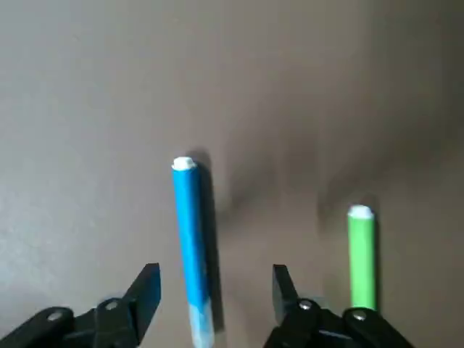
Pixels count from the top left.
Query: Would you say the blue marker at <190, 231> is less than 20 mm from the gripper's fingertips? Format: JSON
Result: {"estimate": false}
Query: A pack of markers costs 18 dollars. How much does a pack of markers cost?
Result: 18 dollars
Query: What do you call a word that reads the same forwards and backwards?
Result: A palindrome
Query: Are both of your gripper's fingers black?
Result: Yes, both of the gripper fingers are black.
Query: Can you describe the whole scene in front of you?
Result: I see a plain grey-brown surface with two slender, marker-like objects on it, one blue and one green, each with a pale tip. My two black gripper fingers reach in from the bottom of the view. Soft shadows fall across the surface, mostly on the right side.
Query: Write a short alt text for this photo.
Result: A blue stick-like object and a green one on a plain grey-brown surface, with two black gripper fingers at the bottom edge.
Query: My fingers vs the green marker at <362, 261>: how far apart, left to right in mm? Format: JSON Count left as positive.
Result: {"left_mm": -97}
